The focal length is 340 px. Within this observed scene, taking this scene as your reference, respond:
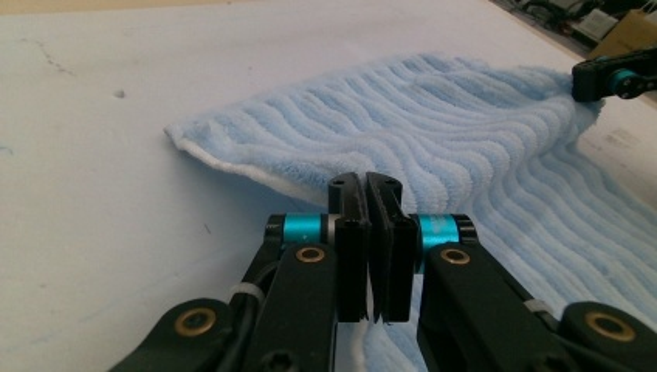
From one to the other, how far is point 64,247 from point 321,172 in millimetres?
105

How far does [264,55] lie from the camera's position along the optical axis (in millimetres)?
253

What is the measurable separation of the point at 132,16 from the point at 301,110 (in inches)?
5.88

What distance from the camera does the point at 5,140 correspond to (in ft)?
0.502

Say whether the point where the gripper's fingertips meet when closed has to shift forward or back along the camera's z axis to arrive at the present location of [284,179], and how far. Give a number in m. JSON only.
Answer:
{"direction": "forward", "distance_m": 0.030}

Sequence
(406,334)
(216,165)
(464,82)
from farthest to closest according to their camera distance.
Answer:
(464,82) > (216,165) > (406,334)

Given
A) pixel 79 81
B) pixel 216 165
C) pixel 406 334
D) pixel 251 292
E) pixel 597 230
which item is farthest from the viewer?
pixel 597 230

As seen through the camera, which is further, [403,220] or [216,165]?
[216,165]

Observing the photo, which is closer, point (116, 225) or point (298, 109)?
point (116, 225)

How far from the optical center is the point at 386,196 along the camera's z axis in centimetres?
9.2

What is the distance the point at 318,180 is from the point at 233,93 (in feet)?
0.369

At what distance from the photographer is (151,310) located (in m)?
0.125

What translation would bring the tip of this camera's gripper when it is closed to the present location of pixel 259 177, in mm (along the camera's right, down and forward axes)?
(-40, -11, 36)

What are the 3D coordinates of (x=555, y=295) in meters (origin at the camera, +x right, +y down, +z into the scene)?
(0.119, 0.057, 0.175)

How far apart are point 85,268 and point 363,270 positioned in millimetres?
112

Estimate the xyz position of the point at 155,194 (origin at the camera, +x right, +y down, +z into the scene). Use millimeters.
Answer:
(-80, 4, 155)

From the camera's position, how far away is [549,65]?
0.400 m

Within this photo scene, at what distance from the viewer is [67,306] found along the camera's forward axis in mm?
119

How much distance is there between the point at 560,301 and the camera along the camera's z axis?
0.173 m

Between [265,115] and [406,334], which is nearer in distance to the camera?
[406,334]

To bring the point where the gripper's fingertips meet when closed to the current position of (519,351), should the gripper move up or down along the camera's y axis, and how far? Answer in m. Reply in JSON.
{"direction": "down", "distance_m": 0.017}

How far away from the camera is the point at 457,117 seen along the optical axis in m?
0.239

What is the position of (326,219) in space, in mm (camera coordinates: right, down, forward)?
(-1, 8, 84)

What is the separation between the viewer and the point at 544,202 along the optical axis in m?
0.221

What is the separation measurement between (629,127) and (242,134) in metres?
0.397

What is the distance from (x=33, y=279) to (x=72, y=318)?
22 mm

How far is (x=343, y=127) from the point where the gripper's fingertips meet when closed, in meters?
0.107
